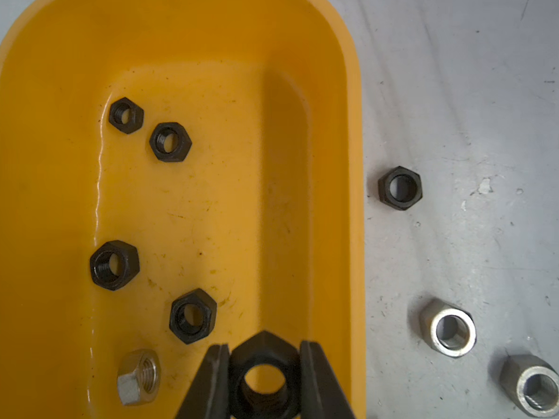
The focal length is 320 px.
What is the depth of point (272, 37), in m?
0.165
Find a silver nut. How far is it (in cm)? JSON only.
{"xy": [531, 383], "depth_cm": 16.3}
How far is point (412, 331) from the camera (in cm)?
17.5
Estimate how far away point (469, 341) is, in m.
0.165
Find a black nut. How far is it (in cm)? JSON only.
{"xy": [190, 333], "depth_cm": 17.1}
